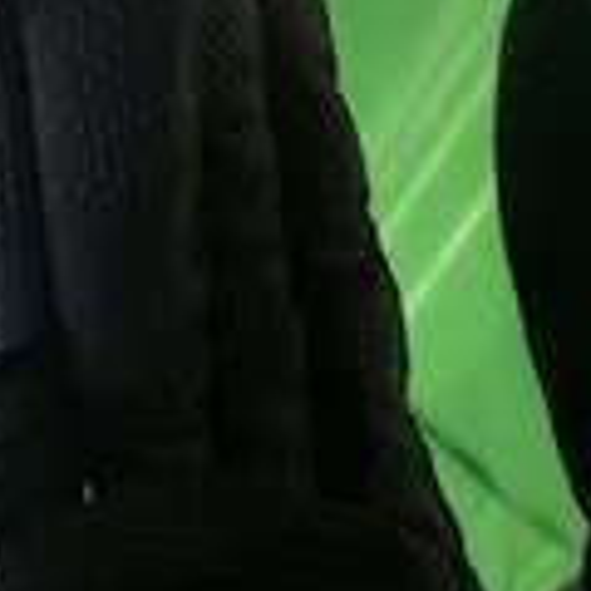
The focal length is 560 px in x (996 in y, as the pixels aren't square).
From where the picture was taken, point (445, 406) is about 4.8 ft away.
The distance from the camera to point (475, 509) is 4.9 ft.
In this image, the depth of point (529, 558) is roughly 4.8 ft.
Along the camera's viewing axis, point (455, 435) is 4.8 ft out.
The estimated depth of point (494, 509) from the camera is 4.8 ft.
Relative to the camera, point (490, 568) sits at a depth of 4.9 ft.
